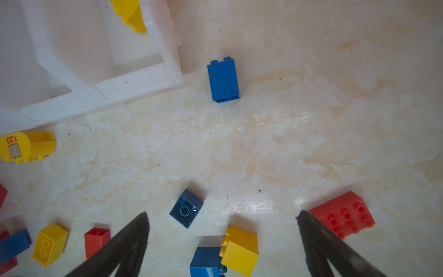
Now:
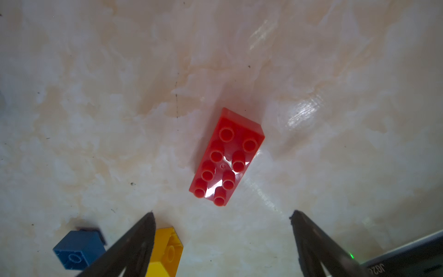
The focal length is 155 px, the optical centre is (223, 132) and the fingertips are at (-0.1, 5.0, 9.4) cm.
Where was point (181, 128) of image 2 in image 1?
[319, 184]
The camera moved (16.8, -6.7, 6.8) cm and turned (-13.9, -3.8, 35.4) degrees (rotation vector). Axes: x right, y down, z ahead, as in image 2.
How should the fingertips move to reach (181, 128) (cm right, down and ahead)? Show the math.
Match in image 1: (319, 184)
Lens distortion: small
Without the rotation = (319, 184) rotated by (13.9, 3.8, -35.4) degrees = (335, 78)
Disparity in x = 335 - 181 = 154 px
Pixels from centre = 335 - 223 = 112 px
Depth = (focal length * move right - pixels from centre * move ahead) / disparity = (155 * 16.8 - 112 * 6.8) / 154 = (2604 - 761.6) / 154 = 1842.4 / 154 = 12.0 cm
Right of the camera = (x - centre x) * depth / focal length = (181 - 223) * 12.0 / 155 = -3.3 cm
Down from the camera = (y - centre y) * depth / focal length = (128 - 132) * 12.0 / 155 = -0.3 cm
Offset = (right, down, depth) - fingertips = (-3.3, -0.3, 12.0) - (-0.1, 5.0, 9.4) = (-3.2, -5.3, 2.6) cm
Between the fingers? no
